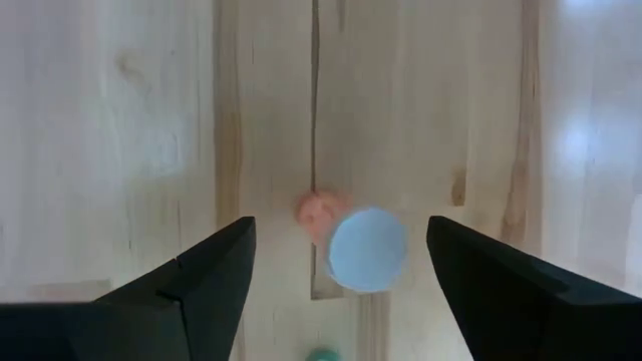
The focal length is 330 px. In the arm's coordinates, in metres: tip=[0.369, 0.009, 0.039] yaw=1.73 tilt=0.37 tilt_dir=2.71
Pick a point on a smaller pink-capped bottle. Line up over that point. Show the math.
Smaller pink-capped bottle: at (313, 213)
Going straight down, the gripper lands at: (350, 236)
Error right in the picture ~ -0.002 m
Error up in the picture ~ -0.001 m
Picture right, in the arm's axes = (cos(yaw), sin(yaw)) = (cos(1.73), sin(1.73)) = (-0.159, 0.987)
Picture up, in the arm's axes = (-sin(yaw), cos(yaw)) = (-0.987, -0.159)
Move = error right * picture right + error up * picture up = -0.002 * (-0.159, 0.987) + (-0.001) * (-0.987, -0.159) = (0.001, -0.002) m
New position = tip + move = (0.369, 0.009) + (0.001, -0.002) = (0.370, 0.007) m
Length of the move = sqrt(0.001**2 + (-0.002)**2) = 0.002 m
Lined up already (within 0.02 m)? 0.002 < 0.02, so yes
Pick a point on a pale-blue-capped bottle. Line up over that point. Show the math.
Pale-blue-capped bottle: at (366, 250)
Going straight down, the gripper lands at: (350, 236)
Error right in the picture ~ 0.002 m
Error up in the picture ~ -0.002 m
Picture right, in the arm's axes = (cos(yaw), sin(yaw)) = (cos(1.73), sin(1.73)) = (-0.159, 0.987)
Picture up, in the arm's axes = (-sin(yaw), cos(yaw)) = (-0.987, -0.159)
Move = error right * picture right + error up * picture up = 0.002 * (-0.159, 0.987) + (-0.002) * (-0.987, -0.159) = (0.002, 0.002) m
New position = tip + move = (0.369, 0.009) + (0.002, 0.002) = (0.371, 0.011) m
Length of the move = sqrt(0.002**2 + 0.002**2) = 0.003 m
Lined up already (within 0.02 m)? 0.003 < 0.02, so yes
